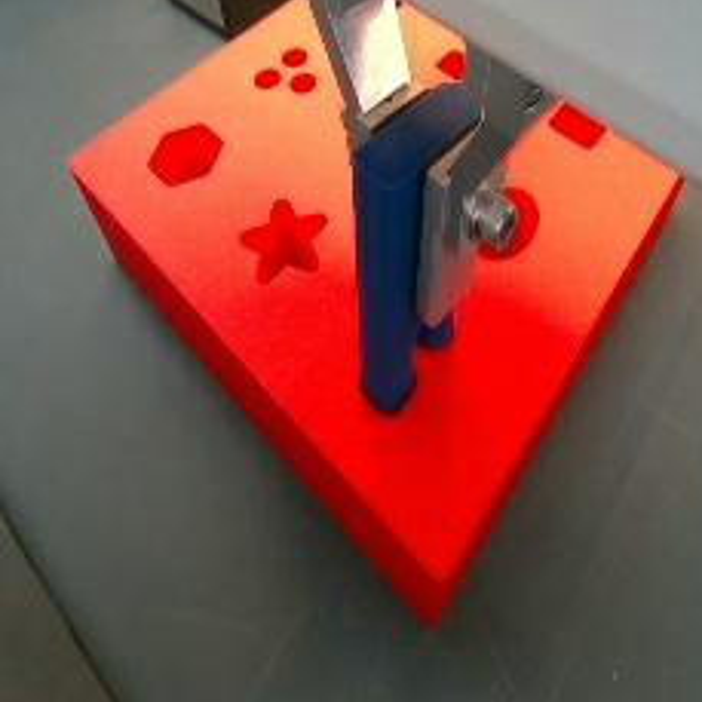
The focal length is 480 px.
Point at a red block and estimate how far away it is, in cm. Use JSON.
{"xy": [311, 403], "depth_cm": 17.0}
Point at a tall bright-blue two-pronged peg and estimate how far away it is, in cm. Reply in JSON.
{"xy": [387, 262], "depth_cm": 12.2}
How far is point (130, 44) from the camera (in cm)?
36.8
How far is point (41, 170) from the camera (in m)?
0.305
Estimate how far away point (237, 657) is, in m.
0.180
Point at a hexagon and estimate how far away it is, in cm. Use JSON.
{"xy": [191, 157], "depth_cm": 24.5}
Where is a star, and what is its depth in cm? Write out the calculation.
Location: (286, 243)
Edge pixels: (248, 248), (322, 228)
Span in pixels = sqrt((322 - 248)^2 + (248 - 228)^2) = 77 px
Actual span: about 3.3 cm
Depth = focal length * actual span / span in pixels = 480 * 3.3 / 77 = 20.6 cm
